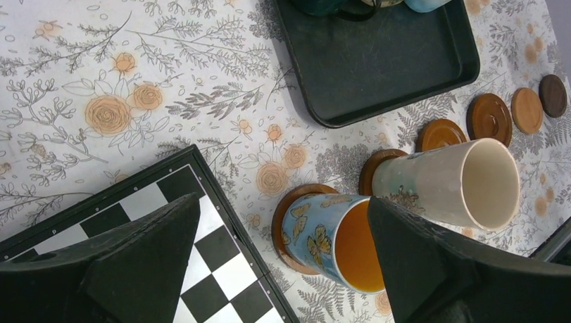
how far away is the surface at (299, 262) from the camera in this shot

around 33.6 cm

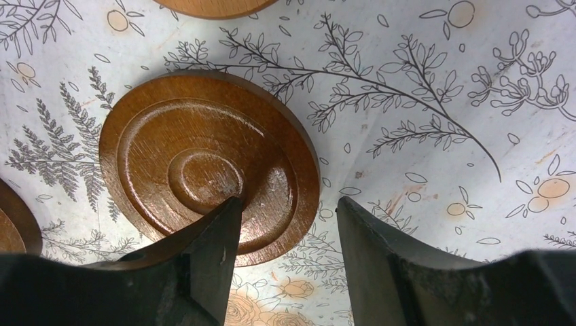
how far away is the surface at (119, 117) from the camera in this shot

around 13.0 cm

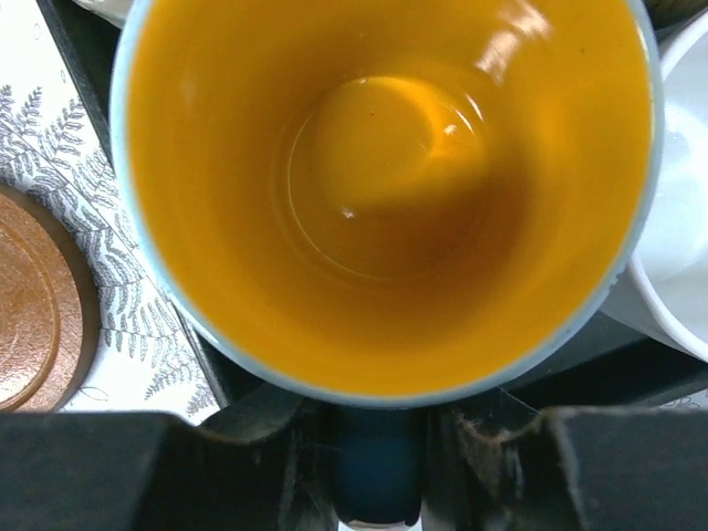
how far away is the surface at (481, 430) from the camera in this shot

around 6.3 cm

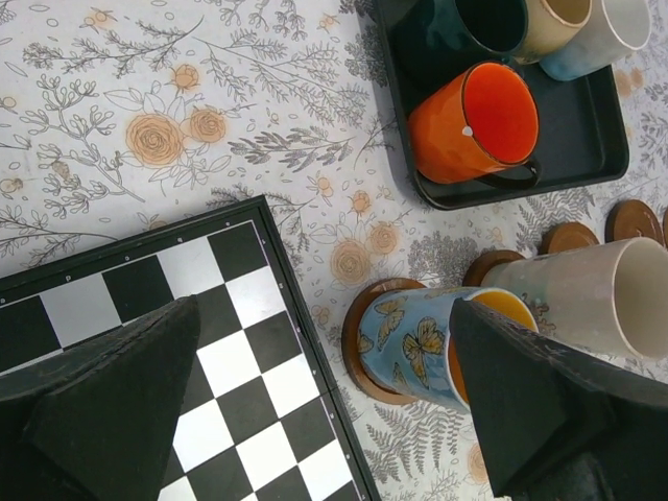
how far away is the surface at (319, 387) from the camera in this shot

around 34.0 cm

